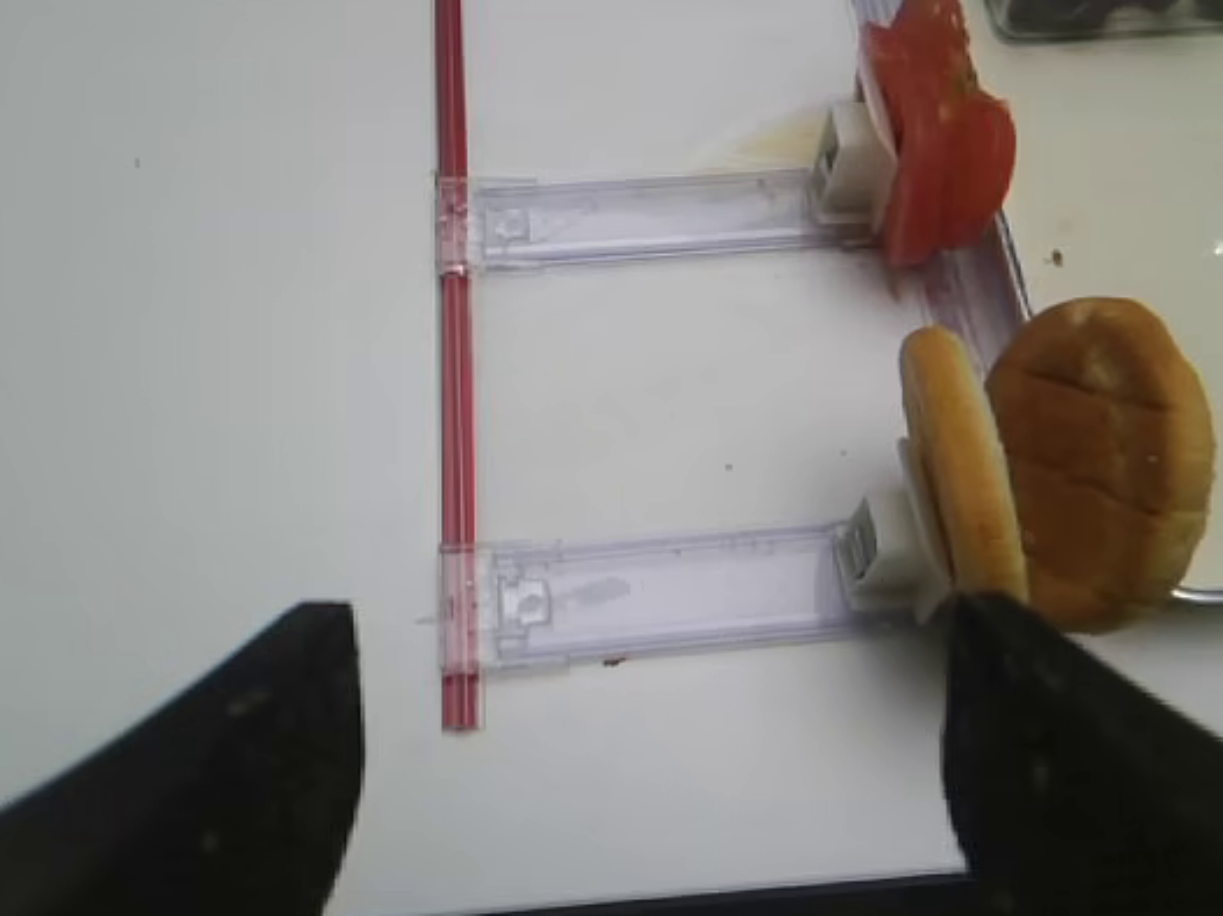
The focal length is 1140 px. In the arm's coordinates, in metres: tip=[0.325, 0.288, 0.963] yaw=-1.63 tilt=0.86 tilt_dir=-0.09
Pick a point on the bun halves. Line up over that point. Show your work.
Bun halves: pixel (1086, 459)
Where the gripper would land: (618, 885)
Error right in the picture ≈ 0.117 m
Error up in the picture ≈ 0.093 m
Picture right, in the arm's axes = (cos(yaw), sin(yaw)) = (cos(-1.63), sin(-1.63)) = (-0.059, -0.998)
Picture up, in the arm's axes = (-sin(yaw), cos(yaw)) = (0.998, -0.059)
Move = error right * picture right + error up * picture up = 0.117 * (-0.059, -0.998) + 0.093 * (0.998, -0.059) = (0.086, -0.122) m
Goal = tip + move = (0.325, 0.288) + (0.086, -0.122) = (0.411, 0.166) m
Length of the move = sqrt(0.086^2 + (-0.122)^2) = 0.149 m
Already lined up (within 0.02 m)? 0.149 >= 0.02, so no
